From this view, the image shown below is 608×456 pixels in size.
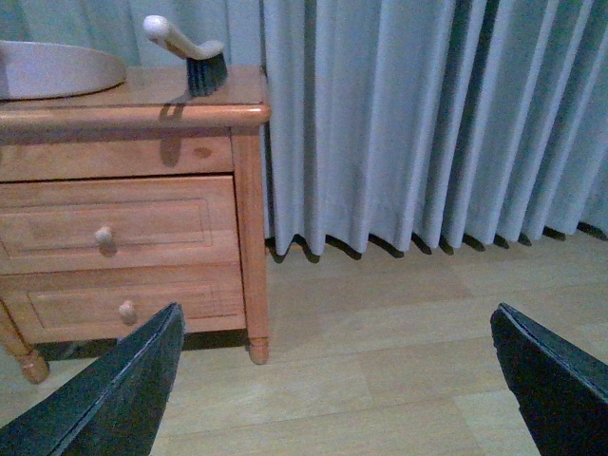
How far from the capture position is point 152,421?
0.279 ft

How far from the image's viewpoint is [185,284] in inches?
23.99

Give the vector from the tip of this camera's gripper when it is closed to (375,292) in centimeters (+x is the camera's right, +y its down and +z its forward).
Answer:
(17.6, 13.0, 86.9)

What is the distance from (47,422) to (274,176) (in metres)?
0.828

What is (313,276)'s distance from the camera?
3.330ft

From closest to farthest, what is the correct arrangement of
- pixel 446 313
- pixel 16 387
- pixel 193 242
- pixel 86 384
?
pixel 86 384
pixel 193 242
pixel 16 387
pixel 446 313

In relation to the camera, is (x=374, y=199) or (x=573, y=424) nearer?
(x=573, y=424)

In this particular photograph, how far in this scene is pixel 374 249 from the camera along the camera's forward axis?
110.6cm

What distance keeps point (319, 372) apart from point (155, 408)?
2.360ft

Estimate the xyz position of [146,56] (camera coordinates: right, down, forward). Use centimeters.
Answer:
(-32.3, -36.1, 77.0)

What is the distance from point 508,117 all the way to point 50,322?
3.295 ft

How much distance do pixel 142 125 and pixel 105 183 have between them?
0.340 ft

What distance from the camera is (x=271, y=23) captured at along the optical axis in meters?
0.736

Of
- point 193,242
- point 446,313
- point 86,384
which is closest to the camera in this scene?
point 86,384

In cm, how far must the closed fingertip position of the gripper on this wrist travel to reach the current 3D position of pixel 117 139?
48.9

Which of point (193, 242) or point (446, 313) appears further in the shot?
point (446, 313)

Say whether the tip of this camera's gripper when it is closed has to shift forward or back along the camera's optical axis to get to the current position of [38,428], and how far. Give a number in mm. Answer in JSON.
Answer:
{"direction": "back", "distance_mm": 39}

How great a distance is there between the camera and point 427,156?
35.55 inches

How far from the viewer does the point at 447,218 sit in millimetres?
1001

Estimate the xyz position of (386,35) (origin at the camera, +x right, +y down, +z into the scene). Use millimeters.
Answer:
(167, -400, 762)

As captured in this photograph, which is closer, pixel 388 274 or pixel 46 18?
pixel 46 18

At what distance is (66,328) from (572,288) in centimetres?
114.1

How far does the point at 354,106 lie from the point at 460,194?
1.142ft

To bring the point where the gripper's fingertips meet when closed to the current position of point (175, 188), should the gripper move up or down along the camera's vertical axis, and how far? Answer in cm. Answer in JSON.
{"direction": "up", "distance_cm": 8.3}

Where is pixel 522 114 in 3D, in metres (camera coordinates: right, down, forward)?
(0.488, -0.264, 0.839)

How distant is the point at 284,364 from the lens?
2.543 ft

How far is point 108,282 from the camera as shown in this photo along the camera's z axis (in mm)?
594
